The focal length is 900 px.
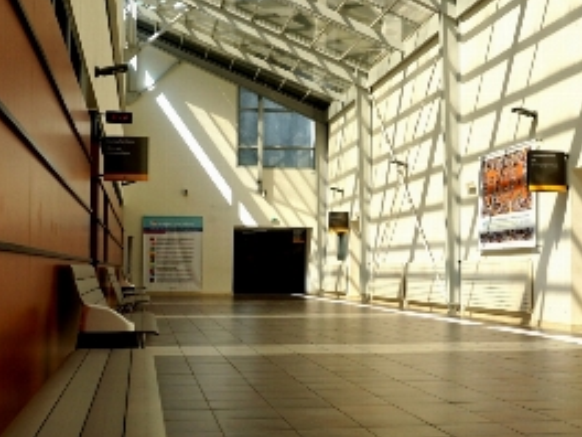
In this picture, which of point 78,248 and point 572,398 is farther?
point 78,248

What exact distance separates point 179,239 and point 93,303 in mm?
19032

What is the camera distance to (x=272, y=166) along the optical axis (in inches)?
1049

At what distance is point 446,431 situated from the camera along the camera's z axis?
14.6ft

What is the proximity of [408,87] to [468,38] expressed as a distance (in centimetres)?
348

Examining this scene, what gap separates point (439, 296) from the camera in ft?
53.3

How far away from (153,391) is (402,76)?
16738 mm

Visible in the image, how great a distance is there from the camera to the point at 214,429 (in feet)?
14.7

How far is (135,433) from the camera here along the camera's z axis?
239 centimetres

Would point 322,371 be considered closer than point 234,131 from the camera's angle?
Yes

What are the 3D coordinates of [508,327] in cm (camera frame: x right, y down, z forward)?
(302, 152, 1243)

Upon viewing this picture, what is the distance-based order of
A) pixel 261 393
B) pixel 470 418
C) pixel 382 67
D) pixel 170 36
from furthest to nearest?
pixel 170 36, pixel 382 67, pixel 261 393, pixel 470 418

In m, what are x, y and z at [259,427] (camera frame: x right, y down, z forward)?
(-0.16, 1.06, 4.55)

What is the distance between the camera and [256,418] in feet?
15.8

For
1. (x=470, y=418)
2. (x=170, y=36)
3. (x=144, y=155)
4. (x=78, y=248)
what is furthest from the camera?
(x=170, y=36)

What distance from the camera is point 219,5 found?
21.1 m

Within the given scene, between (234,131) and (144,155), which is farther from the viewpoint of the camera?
(234,131)

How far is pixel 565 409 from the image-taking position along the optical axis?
5115 mm

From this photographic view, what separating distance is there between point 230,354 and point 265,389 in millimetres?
2374

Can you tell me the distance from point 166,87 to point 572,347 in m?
18.9

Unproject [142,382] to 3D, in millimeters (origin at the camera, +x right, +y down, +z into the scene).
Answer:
(-568, 629, 3459)

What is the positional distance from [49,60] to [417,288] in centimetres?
1277

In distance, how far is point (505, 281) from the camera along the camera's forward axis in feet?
43.6
